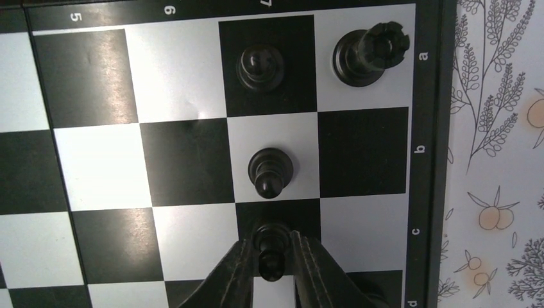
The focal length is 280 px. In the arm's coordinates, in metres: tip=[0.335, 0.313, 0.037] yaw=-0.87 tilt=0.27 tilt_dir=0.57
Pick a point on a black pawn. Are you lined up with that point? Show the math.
Black pawn: at (270, 255)
Where the gripper would land: (278, 254)
Gap right in the image ≈ -0.003 m
Gap up in the image ≈ 0.004 m
Image right, in the arm's axes = (cos(yaw), sin(yaw)) = (cos(-0.87), sin(-0.87)) = (0.645, -0.764)
Image up, in the arm's axes = (-sin(yaw), cos(yaw)) = (0.764, 0.645)
Move = gap right × image right + gap up × image up = -0.003 × (0.645, -0.764) + 0.004 × (0.764, 0.645) = (0.001, 0.005) m
Target = tip + move = (0.335, 0.313) + (0.001, 0.005) = (0.336, 0.318) m
Distance to move = √(0.001² + 0.005²) = 0.005 m
Lined up (within 0.02 m)? 0.005 < 0.02, so yes
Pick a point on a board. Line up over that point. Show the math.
Board: at (428, 103)
Where the gripper would land: (278, 254)
Gap right in the image ≈ 0.052 m
Gap up in the image ≈ 0.051 m
Image right, in the arm's axes = (cos(yaw), sin(yaw)) = (cos(-0.87), sin(-0.87)) = (0.645, -0.764)
Image up, in the arm's axes = (-sin(yaw), cos(yaw)) = (0.764, 0.645)
Move = gap right × image right + gap up × image up = 0.052 × (0.645, -0.764) + 0.051 × (0.764, 0.645) = (0.073, -0.007) m
Target = tip + move = (0.335, 0.313) + (0.073, -0.007) = (0.408, 0.306) m
Distance to move = √(0.073² + (-0.007)²) = 0.073 m
Lined up to begin with (within 0.02 m)? 0.073 ≥ 0.02, so no
